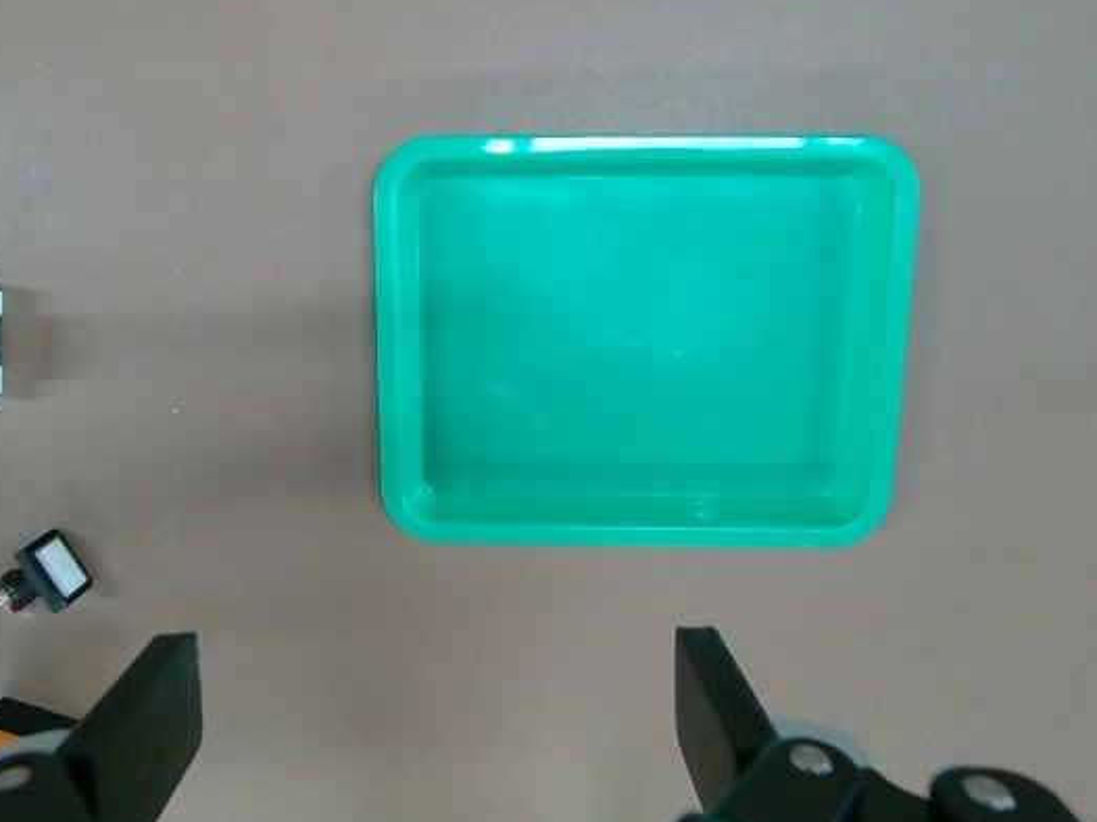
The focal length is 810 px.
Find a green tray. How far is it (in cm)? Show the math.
Location: (645, 334)
Opposite edges: (378, 341), (904, 341)
Size in pixels = 904 − 378 = 526 px
Physical size ≈ 33.2 cm
Distance from the camera = focal length × physical size ÷ size in pixels = 810 × 33.2 ÷ 526 = 51.1 cm
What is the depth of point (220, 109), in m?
0.519
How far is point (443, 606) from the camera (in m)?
0.578
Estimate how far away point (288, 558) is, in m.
0.577
